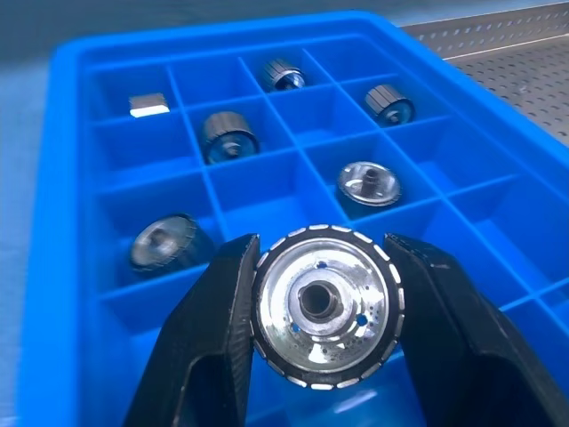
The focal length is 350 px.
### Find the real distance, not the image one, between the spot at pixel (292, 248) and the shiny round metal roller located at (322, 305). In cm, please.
1.7

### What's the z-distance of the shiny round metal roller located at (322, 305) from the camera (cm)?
8.7

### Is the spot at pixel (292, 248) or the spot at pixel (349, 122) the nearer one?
spot at pixel (292, 248)

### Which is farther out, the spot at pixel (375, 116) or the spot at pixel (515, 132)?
spot at pixel (375, 116)

